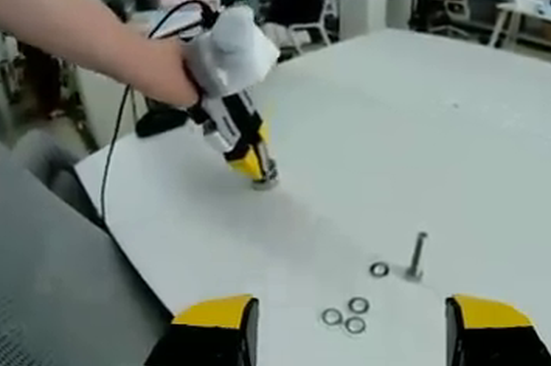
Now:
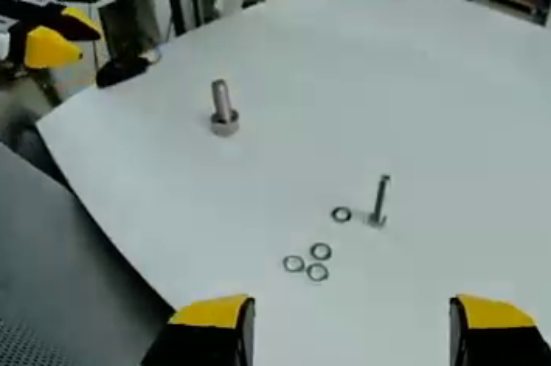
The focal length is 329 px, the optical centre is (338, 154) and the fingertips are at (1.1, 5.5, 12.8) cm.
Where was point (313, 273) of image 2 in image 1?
[351, 326]
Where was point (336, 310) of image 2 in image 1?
[371, 363]
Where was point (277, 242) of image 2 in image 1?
[315, 296]
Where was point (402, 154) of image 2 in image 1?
[438, 208]
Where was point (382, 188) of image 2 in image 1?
[419, 244]
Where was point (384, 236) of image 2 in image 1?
[421, 290]
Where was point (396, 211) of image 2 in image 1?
[432, 265]
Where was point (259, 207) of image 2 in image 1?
[298, 261]
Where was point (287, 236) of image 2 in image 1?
[326, 290]
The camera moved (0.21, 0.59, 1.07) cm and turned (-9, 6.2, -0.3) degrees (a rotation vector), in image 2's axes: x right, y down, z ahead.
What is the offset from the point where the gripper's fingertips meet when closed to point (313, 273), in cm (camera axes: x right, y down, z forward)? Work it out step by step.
Same point in image 1: (351, 326)
Lens distortion: too large to triangulate
Depth by eye: about 26.5 cm
Right of the camera: about -2.1 cm
Down from the camera: about 10.1 cm
From the fingertips = (right, down, depth) - fingertips = (-2.1, 10.1, 26.5) - (1.1, 5.5, 12.8) = (-3.2, 4.6, 13.7) cm
Between the fingers? no
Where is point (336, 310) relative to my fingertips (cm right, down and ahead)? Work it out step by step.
Same point in image 1: (371, 363)
Lens distortion: too large to triangulate
Depth by eye: about 23.9 cm
Right of the camera: about -0.2 cm
Down from the camera: about 12.4 cm
From the fingertips = (right, down, depth) - fingertips = (-0.2, 12.4, 23.9) - (1.1, 5.5, 12.8) = (-1.3, 6.9, 11.1) cm
Between the fingers? no
